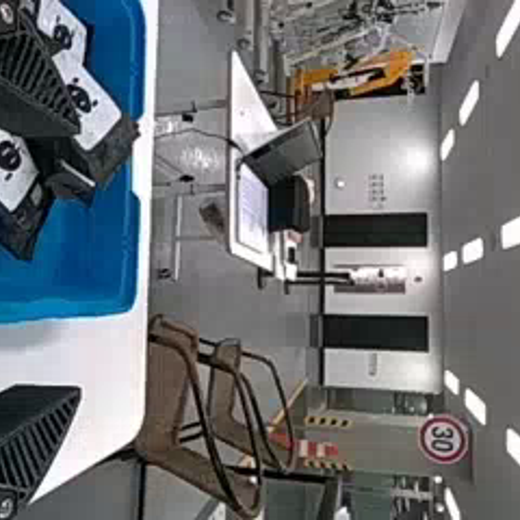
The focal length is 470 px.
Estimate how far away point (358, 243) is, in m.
8.723
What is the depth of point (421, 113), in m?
8.116
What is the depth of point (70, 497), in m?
1.715
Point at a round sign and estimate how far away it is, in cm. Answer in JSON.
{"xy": [443, 434], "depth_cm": 454.4}
